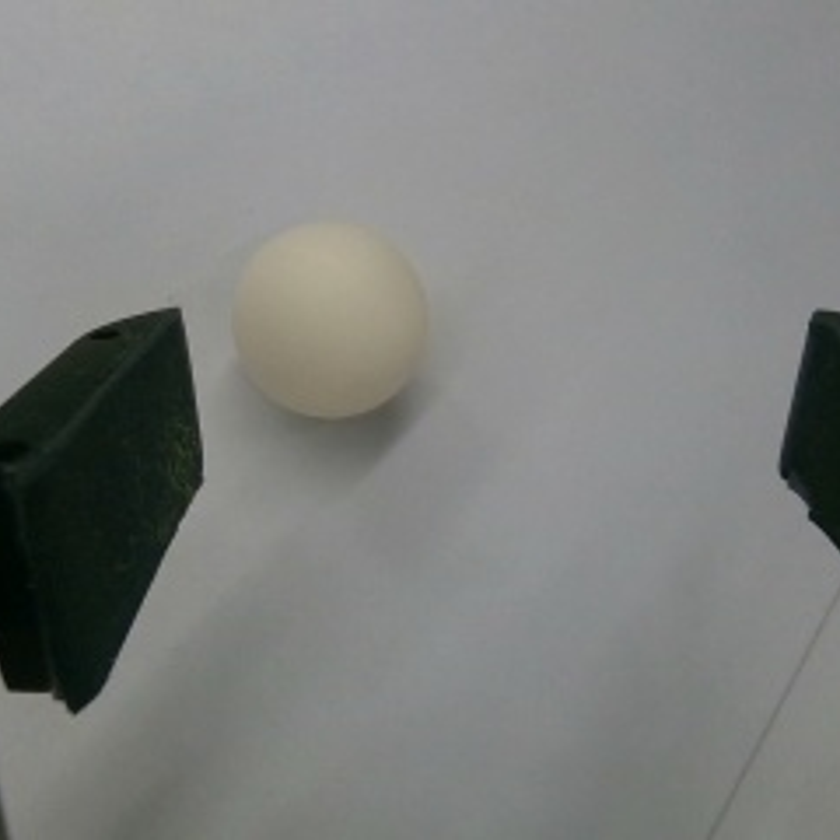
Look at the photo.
Depth to the white ball at [327, 306], please.
Answer:
~14 cm
How wide does the hand have to open to take the white ball at [327, 306]?
Answer:
~4 cm
